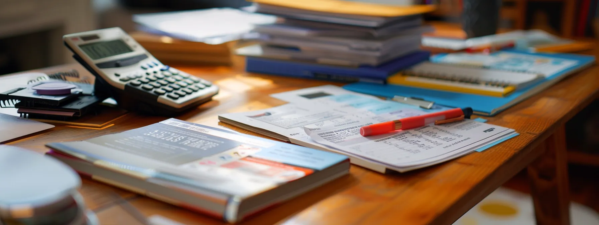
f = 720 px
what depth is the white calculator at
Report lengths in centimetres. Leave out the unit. 81.8
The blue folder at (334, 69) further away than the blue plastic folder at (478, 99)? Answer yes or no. Yes
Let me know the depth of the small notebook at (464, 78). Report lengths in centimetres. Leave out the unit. 94.4
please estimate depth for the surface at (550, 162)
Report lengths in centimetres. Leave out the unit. 106.4
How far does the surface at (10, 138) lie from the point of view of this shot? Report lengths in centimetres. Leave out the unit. 69.4
